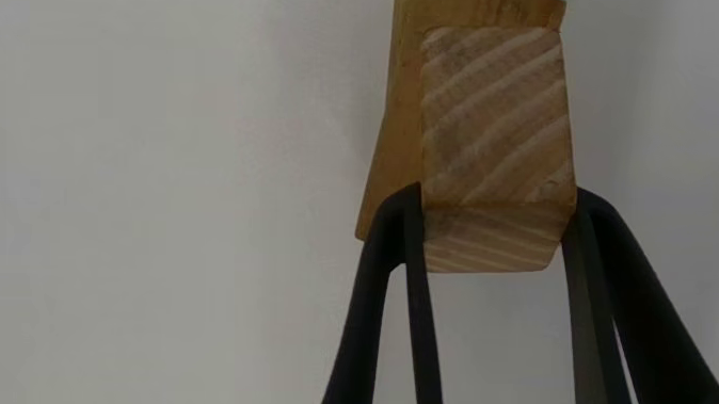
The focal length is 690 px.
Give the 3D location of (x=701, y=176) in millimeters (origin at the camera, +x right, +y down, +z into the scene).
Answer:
(94, -7, 179)

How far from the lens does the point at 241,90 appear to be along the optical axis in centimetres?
18.4

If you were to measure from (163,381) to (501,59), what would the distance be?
153mm

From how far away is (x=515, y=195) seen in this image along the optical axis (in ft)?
0.35

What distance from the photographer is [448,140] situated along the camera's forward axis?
11.1cm

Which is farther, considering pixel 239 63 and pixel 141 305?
pixel 141 305

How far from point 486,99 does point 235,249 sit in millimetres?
107

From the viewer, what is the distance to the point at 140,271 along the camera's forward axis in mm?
204

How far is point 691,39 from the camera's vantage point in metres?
0.17

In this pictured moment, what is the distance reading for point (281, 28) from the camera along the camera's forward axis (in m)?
0.18

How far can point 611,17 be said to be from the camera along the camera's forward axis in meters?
0.17

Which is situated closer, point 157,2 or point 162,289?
point 157,2

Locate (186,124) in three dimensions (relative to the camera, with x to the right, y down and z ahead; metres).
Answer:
(-0.044, -0.020, 0.188)

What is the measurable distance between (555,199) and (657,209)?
93mm

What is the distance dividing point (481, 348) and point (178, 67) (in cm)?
11.5

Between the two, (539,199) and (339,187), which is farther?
(339,187)

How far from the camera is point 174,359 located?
0.698ft

